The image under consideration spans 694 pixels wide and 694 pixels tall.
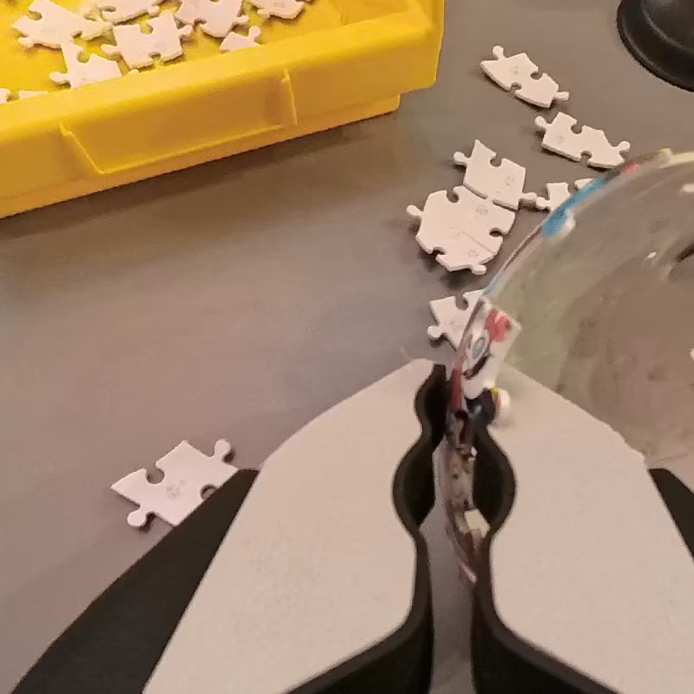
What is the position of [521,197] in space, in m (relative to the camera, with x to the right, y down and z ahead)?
(0.079, -0.064, 0.272)

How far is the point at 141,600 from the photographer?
0.076 metres

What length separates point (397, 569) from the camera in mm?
75

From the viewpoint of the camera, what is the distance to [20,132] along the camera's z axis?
9.21 inches

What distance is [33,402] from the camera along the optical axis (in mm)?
242

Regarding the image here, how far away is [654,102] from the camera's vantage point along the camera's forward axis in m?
0.303

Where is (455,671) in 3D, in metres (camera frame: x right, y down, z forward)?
(0.036, 0.103, 0.185)

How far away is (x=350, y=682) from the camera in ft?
0.208

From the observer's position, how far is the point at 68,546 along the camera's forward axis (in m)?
0.216

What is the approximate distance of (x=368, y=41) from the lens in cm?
25.0

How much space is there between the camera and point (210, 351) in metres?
0.248
